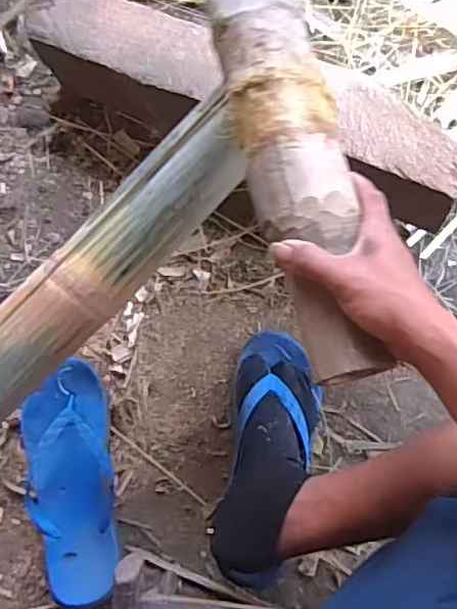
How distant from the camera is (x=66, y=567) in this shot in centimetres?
72.0

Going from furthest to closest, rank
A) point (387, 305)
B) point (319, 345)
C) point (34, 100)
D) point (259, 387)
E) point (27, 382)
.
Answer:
1. point (34, 100)
2. point (259, 387)
3. point (27, 382)
4. point (319, 345)
5. point (387, 305)

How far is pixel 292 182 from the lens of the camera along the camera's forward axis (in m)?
0.44

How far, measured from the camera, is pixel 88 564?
2.361ft

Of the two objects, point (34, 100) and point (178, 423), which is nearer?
point (178, 423)

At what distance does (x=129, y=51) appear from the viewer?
72.4 centimetres

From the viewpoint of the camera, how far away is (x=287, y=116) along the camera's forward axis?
455 mm

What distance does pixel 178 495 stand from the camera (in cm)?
74.5

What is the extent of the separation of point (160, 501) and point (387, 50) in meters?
0.68

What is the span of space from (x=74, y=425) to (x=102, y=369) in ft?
0.25

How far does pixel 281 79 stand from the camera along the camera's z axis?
1.521ft

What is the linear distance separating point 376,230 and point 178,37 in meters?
0.44

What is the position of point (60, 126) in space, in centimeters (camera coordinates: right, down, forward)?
(-25.0, -27.1, 87.7)

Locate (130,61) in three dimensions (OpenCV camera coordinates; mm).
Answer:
(-123, -307, 720)

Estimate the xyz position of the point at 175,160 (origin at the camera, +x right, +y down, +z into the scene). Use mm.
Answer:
(-51, -142, 569)

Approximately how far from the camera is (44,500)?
2.432 feet

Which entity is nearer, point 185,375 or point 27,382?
point 27,382

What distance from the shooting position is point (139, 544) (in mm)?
736

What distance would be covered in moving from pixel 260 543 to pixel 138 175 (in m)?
0.38

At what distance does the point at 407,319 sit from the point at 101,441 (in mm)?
474

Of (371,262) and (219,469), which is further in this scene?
(219,469)

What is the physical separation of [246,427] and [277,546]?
0.12m

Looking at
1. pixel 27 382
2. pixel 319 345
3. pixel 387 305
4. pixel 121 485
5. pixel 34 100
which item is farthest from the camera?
pixel 34 100
